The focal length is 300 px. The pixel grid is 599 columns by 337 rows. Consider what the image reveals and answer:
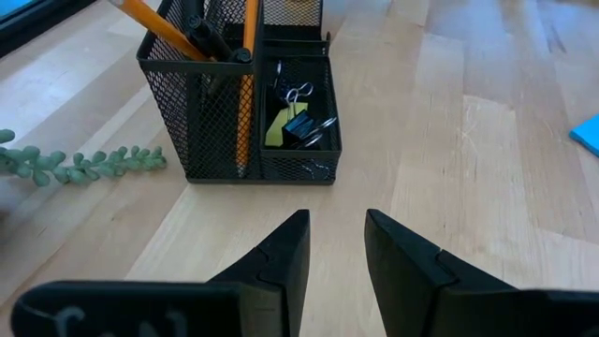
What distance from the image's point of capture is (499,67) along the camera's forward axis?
320 millimetres

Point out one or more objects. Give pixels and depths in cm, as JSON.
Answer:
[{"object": "organizer", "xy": [234, 140], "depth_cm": 18.5}]

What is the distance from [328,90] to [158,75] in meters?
0.134

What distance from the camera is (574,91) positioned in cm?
30.2

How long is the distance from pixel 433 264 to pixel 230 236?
0.149 meters

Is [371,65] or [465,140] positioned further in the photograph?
[371,65]

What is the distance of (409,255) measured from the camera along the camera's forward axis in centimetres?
7.0

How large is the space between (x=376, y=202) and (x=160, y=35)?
0.535 feet

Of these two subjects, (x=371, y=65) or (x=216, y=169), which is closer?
(x=216, y=169)

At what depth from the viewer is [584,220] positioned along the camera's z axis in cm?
21.3

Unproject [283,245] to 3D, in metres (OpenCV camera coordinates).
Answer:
(-0.005, 0.018, 0.076)

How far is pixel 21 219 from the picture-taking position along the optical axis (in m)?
0.193

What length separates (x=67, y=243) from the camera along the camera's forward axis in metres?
0.185

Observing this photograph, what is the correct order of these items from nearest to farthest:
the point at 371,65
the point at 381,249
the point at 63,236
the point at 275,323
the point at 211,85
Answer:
the point at 275,323, the point at 381,249, the point at 211,85, the point at 63,236, the point at 371,65

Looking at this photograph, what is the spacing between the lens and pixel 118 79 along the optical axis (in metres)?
0.279

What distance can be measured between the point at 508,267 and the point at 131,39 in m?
0.391

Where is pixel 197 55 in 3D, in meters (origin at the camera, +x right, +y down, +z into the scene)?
(-0.051, -0.057, 0.149)

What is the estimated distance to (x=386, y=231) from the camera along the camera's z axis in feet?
0.276
